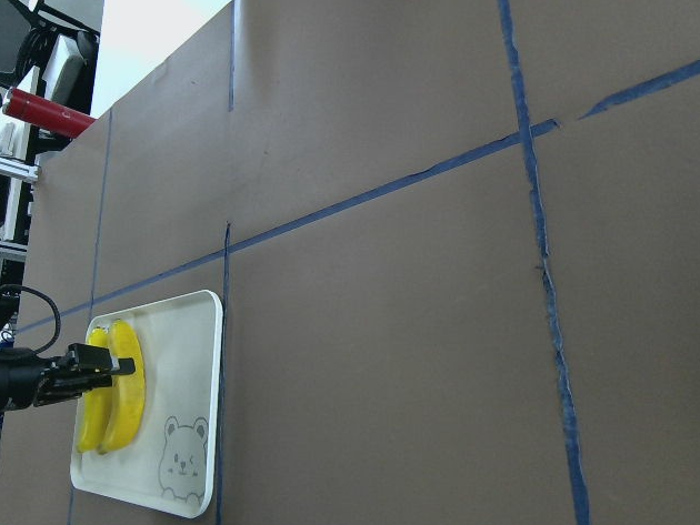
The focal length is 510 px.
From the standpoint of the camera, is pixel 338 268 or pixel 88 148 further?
pixel 88 148

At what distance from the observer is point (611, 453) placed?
1.068 feet

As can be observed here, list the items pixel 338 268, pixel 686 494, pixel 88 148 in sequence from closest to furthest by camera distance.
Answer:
pixel 686 494 < pixel 338 268 < pixel 88 148

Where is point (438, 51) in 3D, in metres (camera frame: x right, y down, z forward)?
(0.084, -0.200, 0.486)

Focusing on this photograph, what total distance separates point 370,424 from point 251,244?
0.28 metres

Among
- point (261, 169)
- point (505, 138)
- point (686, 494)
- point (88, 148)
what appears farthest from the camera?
point (88, 148)

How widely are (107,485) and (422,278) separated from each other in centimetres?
59.5

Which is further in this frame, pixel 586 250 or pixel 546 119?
pixel 546 119

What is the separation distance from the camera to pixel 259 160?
65.0 centimetres

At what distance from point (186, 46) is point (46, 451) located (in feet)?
2.47

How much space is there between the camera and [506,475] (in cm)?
36.8

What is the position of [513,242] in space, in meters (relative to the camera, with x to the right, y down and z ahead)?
(0.127, -0.016, 0.398)

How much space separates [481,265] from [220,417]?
14.44 inches

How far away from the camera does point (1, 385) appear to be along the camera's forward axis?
58.3 centimetres

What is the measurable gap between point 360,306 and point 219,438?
9.93 inches

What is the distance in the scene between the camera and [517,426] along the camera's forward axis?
36.9 centimetres

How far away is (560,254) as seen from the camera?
37.2cm

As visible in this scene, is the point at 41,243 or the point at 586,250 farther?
the point at 41,243

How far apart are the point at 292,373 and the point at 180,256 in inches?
11.72

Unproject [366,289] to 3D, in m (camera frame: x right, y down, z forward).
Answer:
(0.015, 0.025, 0.491)

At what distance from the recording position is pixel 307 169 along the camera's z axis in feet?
1.92

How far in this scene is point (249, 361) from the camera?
0.59 meters

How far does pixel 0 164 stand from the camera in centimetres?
121.0
